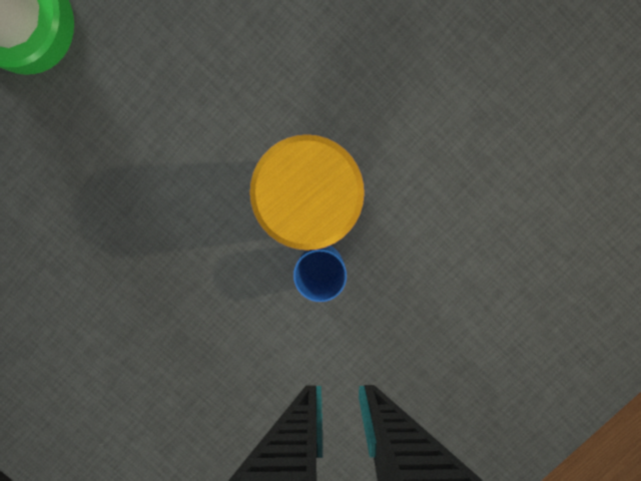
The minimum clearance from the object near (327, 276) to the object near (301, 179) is 0.008 m.
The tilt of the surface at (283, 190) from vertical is 90°.
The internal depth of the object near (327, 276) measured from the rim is 0.059 m.
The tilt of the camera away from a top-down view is 6°.
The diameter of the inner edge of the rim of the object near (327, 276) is 0.038 m.
